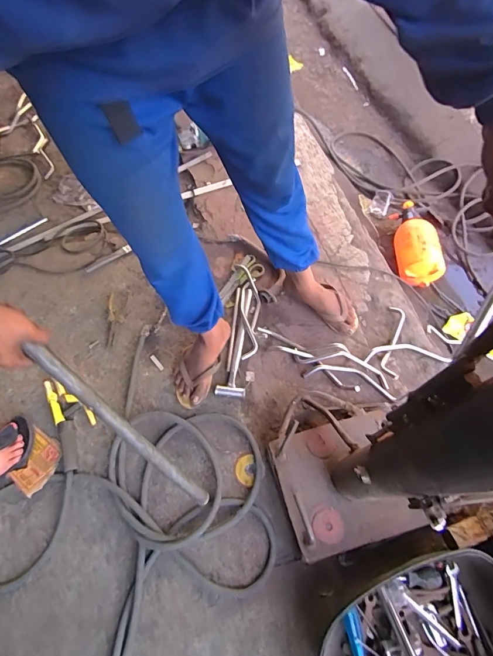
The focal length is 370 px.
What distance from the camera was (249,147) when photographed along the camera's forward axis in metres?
0.58

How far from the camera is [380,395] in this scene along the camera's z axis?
0.92m

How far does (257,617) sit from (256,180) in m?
0.81

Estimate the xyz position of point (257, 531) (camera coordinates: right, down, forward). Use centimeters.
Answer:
(2.4, 43.0, 78.9)

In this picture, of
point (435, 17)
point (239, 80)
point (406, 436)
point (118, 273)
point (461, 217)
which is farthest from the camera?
point (461, 217)

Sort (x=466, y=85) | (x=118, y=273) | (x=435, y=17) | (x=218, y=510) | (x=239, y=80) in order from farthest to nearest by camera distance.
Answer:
(x=118, y=273), (x=218, y=510), (x=239, y=80), (x=466, y=85), (x=435, y=17)

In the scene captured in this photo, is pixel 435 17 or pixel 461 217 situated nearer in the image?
pixel 435 17

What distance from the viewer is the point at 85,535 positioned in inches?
31.69

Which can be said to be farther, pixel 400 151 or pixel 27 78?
pixel 400 151

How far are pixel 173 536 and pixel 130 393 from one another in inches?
13.87

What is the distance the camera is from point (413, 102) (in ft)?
5.20

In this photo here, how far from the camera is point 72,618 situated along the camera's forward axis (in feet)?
2.38

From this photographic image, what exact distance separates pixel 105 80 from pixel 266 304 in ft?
2.44

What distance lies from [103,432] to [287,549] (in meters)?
0.50

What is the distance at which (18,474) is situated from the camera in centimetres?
86.0

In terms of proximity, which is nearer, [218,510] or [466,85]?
[466,85]

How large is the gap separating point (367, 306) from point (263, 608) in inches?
29.91

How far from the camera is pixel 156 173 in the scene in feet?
1.81

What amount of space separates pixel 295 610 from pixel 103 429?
0.57m

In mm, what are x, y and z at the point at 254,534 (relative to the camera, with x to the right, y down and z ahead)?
(17, 435, 787)

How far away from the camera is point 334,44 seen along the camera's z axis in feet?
6.03

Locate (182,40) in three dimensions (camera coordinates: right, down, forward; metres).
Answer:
(-0.071, -0.321, 0.417)

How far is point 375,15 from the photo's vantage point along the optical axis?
1732 mm
